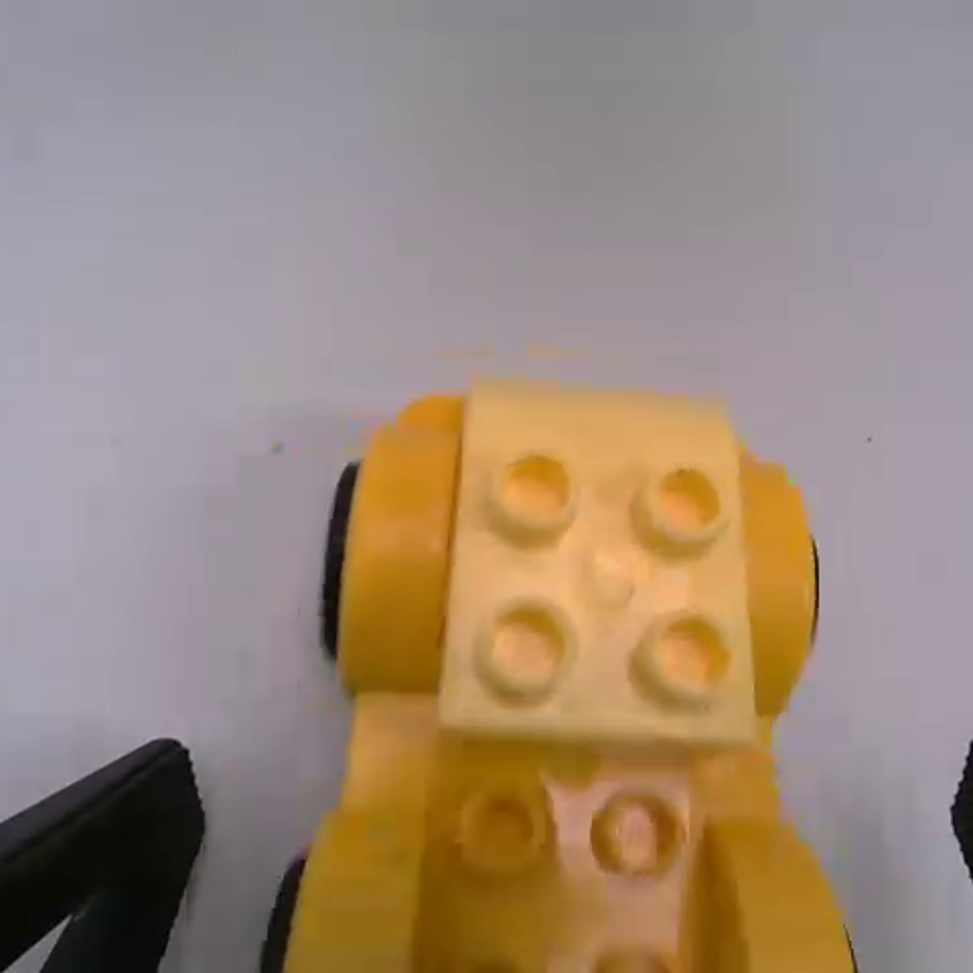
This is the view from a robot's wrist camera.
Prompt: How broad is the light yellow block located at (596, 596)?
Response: 31 mm.

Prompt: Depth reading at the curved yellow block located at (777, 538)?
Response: 92 mm.

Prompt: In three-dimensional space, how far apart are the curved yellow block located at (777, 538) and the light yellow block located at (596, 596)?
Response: 24 mm.

